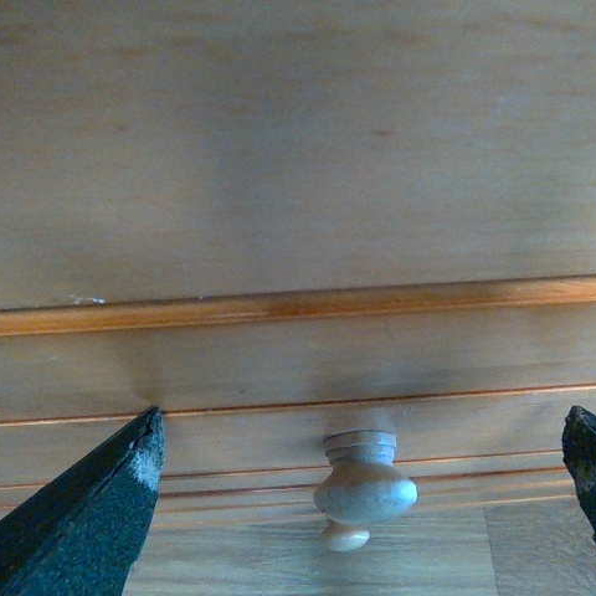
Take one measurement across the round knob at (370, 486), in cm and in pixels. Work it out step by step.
Physical span ≈ 2.4 cm
Edges: (314, 498), (407, 479)
Span in pixels = sqrt((407 - 314)^2 + (498 - 479)^2) = 95 px
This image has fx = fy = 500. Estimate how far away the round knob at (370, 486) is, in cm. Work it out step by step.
Depth = focal length * physical span / span in pixels = 500 * 2.4 / 95 = 12.6 cm
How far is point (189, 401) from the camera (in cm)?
9.7
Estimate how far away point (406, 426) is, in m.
0.121
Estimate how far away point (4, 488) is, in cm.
14.8
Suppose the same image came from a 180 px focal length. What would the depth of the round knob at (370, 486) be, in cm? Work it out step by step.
Depth = focal length * physical span / span in pixels = 180 * 2.4 / 95 = 4.5 cm
